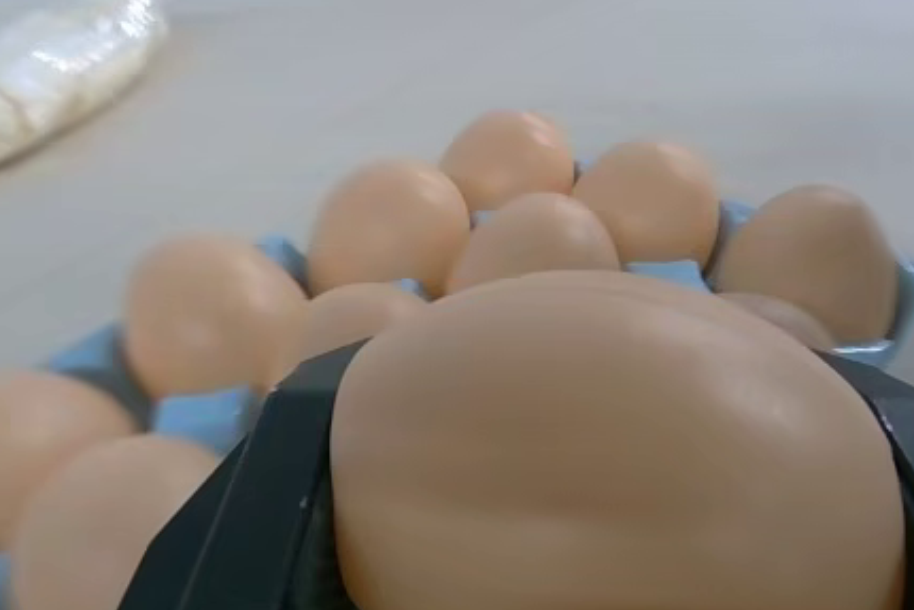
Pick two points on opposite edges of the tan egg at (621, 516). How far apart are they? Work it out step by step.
Actual size ≈ 4.5 cm
Edge pixels: (336, 516), (902, 516)
Apparent size = 902 - 336 = 566 px
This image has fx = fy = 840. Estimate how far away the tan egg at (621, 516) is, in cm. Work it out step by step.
Distance from the camera = focal length · actual size / apparent size = 840 · 4.5 / 566 = 6.7 cm
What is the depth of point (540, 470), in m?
0.063
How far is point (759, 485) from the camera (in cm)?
6.2
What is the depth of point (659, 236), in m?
0.198
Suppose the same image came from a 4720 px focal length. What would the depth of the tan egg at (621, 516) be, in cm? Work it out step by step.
Distance from the camera = focal length · actual size / apparent size = 4720 · 4.5 / 566 = 37.5 cm
